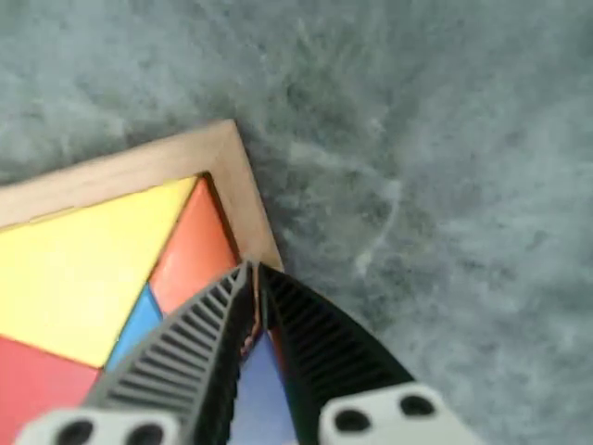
Comparing the spot at <426, 364> with the wooden tray seen at <243, 185>, the object at greater depth is the spot at <426, 364>.
The spot at <205, 298> lies at roughly 103 millimeters from the camera.
The distance from the camera to the spot at <397, 376> is 83 millimeters.
